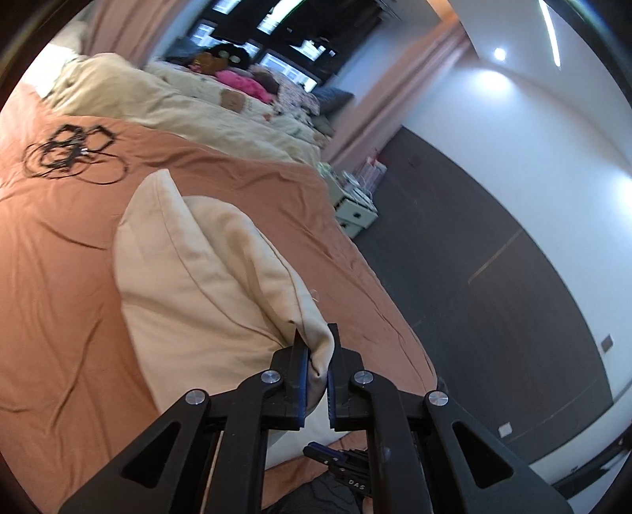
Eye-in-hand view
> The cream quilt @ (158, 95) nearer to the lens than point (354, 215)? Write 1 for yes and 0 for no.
1
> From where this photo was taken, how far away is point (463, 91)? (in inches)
Somewhere near 54 inches.
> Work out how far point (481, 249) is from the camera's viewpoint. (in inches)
The depth is 52 inches.
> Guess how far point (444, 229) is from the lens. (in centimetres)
Point (444, 229) sits about 153 centimetres away.
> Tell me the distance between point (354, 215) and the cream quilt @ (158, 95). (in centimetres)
~155 centimetres
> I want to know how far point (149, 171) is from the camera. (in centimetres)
Approximately 57 centimetres.
